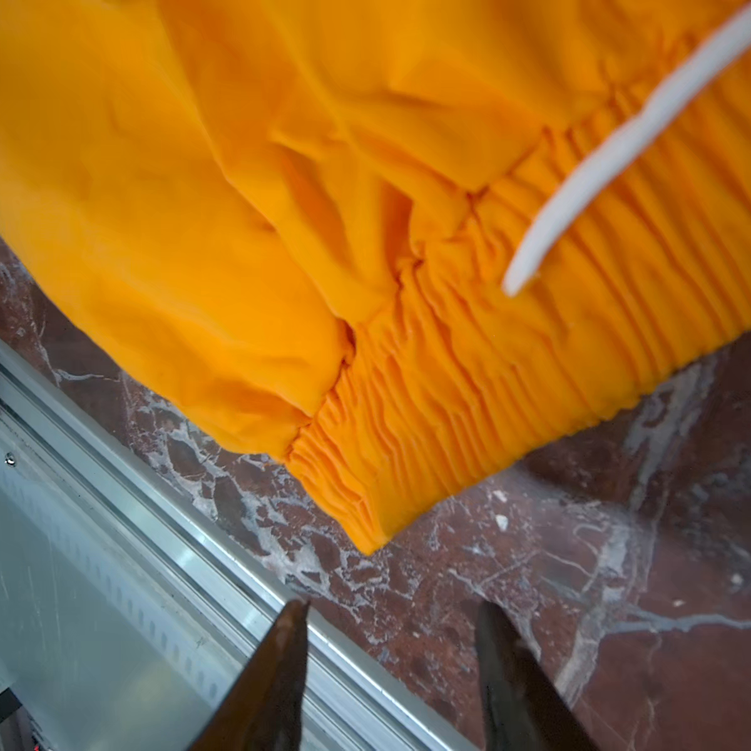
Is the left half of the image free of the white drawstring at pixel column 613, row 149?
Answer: yes
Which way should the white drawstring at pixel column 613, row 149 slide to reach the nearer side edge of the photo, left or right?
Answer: right
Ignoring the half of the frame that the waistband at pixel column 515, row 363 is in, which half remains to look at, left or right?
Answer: left
